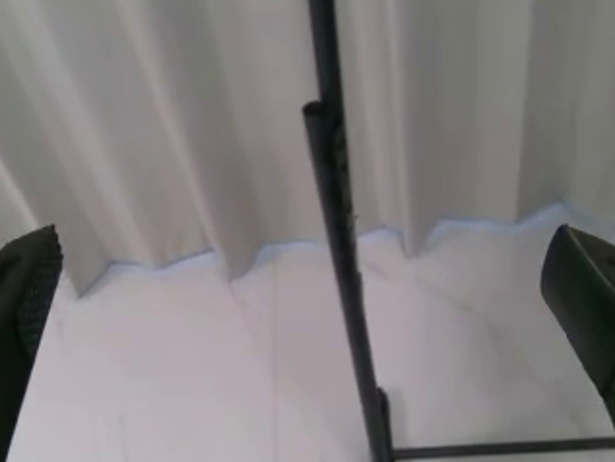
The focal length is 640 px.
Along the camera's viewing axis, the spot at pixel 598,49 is one hundred sixteen centimetres out.
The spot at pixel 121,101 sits one hundred eighteen centimetres from the camera.
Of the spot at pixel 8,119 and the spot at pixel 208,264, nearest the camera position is the spot at pixel 8,119.
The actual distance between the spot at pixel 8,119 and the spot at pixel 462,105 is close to eighty-seven centimetres.
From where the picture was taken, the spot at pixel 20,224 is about one hundred thirty-two centimetres away.
